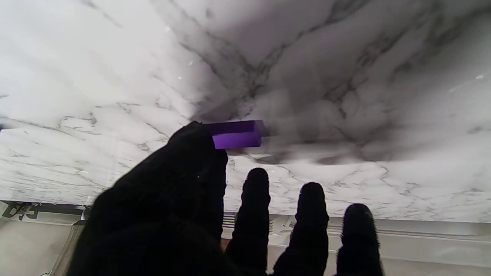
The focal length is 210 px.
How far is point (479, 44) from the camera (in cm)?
6.2
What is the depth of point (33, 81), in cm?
9.2
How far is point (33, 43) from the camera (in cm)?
7.2
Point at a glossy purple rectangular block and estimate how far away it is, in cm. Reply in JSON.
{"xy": [236, 134], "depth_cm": 10.8}
